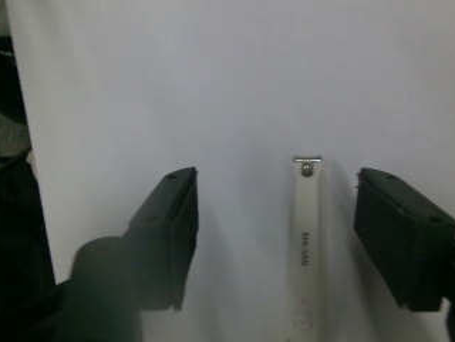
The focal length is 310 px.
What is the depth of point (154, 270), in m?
0.069
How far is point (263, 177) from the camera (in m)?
0.133
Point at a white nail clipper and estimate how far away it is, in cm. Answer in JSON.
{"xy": [306, 309], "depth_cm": 10.8}
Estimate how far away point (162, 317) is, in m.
0.130
